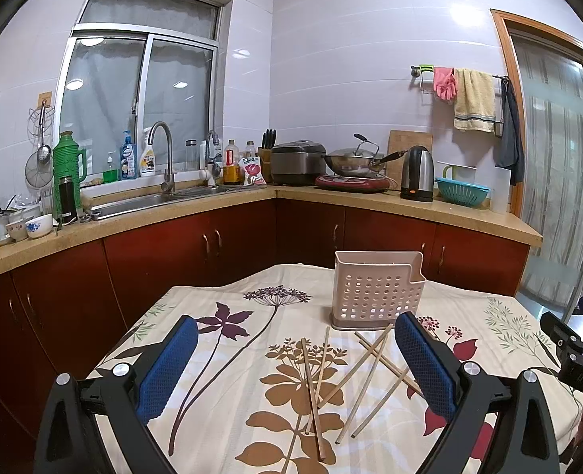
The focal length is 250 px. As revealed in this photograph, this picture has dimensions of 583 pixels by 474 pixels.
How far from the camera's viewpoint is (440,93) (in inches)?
35.79

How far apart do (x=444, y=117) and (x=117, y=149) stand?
1.758 m

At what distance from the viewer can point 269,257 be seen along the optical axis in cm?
118.7

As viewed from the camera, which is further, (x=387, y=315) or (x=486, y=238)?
(x=486, y=238)

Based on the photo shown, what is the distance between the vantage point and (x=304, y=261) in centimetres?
114.5

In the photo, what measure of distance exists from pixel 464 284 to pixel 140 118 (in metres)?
1.776

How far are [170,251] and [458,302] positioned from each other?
89.6 cm

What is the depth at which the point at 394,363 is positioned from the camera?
357mm

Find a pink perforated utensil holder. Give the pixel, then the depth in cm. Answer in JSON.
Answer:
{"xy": [377, 292], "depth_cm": 42.8}

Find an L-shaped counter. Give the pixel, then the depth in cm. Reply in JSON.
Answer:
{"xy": [373, 201], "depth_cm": 85.8}

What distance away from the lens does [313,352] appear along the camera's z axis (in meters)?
0.398

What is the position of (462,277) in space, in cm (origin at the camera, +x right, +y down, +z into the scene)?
(61.3, 13.8, 71.1)

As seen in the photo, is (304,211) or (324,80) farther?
(324,80)

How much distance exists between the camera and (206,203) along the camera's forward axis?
841 millimetres

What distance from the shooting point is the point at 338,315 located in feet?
1.483

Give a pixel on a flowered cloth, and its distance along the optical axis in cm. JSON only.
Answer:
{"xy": [222, 360], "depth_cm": 37.1}

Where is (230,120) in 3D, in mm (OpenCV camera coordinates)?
(-419, -796, 1498)

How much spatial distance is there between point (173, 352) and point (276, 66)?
207.9 cm

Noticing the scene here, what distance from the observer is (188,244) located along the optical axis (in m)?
0.810

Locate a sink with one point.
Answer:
(154, 201)

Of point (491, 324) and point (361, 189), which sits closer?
point (491, 324)
